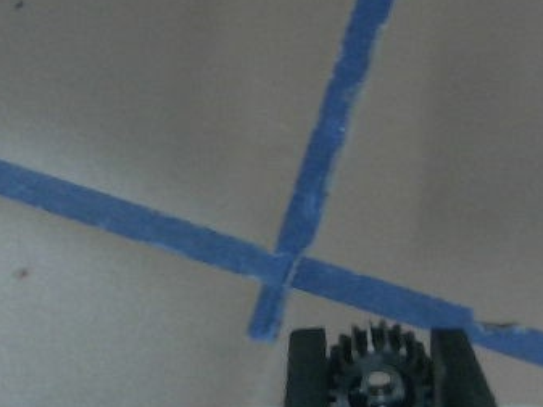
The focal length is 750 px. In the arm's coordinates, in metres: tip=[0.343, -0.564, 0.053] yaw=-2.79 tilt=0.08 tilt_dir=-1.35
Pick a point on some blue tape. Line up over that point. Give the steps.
Blue tape: at (310, 201)
Going straight down, the gripper lands at: (377, 376)
Error right in the image ≈ -0.015 m
Error up in the image ≈ 0.030 m
Image right, in the arm's axes = (cos(yaw), sin(yaw)) = (cos(-2.79), sin(-2.79)) = (-0.939, -0.344)
Image up, in the arm's axes = (-sin(yaw), cos(yaw)) = (0.344, -0.939)
Move = error right × image right + error up × image up = -0.015 × (-0.939, -0.344) + 0.030 × (0.344, -0.939) = (0.024, -0.023) m
New position = tip + move = (0.343, -0.564) + (0.024, -0.023) = (0.367, -0.587) m
Length of the move = √(0.024² + (-0.023)²) = 0.033 m
Lined up already (within 0.02 m)? 0.033 ≥ 0.02, so no
